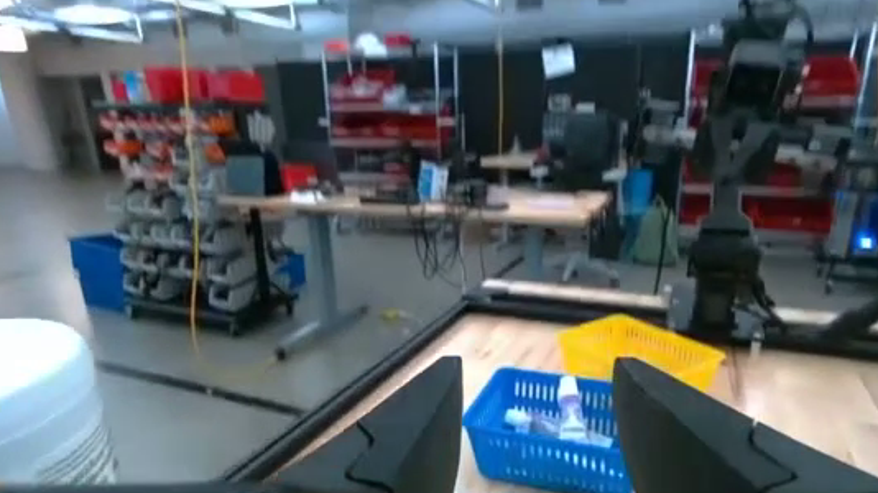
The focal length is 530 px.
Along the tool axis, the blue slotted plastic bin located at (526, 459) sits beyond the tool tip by 26.1cm.
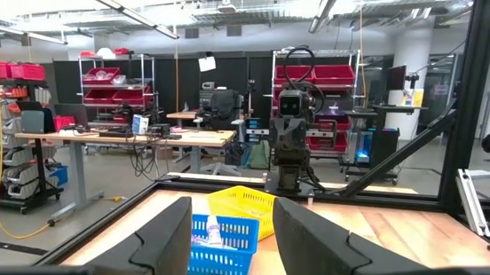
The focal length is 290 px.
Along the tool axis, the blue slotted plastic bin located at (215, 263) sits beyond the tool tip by 23.8cm.
